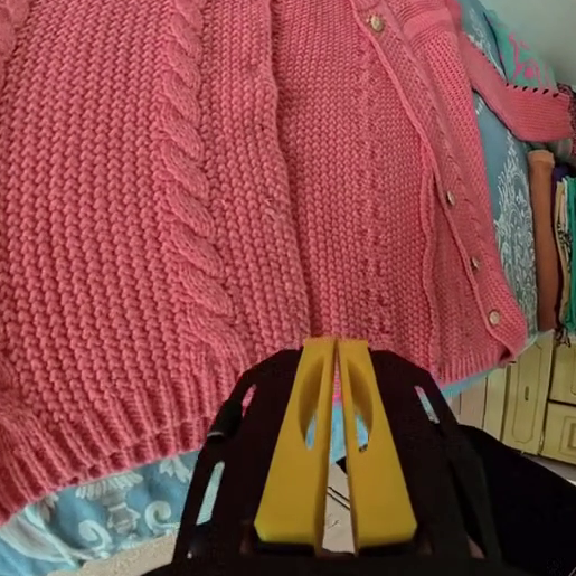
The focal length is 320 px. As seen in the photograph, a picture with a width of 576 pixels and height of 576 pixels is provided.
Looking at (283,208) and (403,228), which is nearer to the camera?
(283,208)

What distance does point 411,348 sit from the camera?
299mm

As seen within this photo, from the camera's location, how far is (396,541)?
49 millimetres

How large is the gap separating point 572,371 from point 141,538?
2.09 metres

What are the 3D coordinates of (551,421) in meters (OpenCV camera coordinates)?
(1.595, 0.742, 1.343)

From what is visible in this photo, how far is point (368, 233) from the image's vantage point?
283 millimetres

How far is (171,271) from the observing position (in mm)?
187

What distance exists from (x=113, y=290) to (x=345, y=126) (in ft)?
0.78

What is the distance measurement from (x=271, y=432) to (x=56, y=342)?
141 millimetres

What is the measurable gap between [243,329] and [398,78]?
0.35 meters

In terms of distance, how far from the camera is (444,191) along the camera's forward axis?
35.8 cm

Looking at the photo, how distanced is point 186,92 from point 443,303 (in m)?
0.33

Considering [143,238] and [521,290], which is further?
[521,290]

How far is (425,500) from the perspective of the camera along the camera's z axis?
0.182 feet

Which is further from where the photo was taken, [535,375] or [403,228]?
[535,375]

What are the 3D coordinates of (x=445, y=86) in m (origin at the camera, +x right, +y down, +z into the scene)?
(0.215, -0.311, 0.387)

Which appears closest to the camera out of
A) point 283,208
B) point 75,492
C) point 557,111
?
point 75,492

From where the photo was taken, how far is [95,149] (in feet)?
0.55

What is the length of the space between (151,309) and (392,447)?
0.15m

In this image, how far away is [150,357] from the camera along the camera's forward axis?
0.575ft

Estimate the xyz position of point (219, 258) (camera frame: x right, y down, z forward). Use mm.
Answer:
(-43, -19, 201)

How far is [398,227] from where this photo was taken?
0.31m

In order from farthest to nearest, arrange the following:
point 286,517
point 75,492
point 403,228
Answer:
point 403,228 → point 75,492 → point 286,517
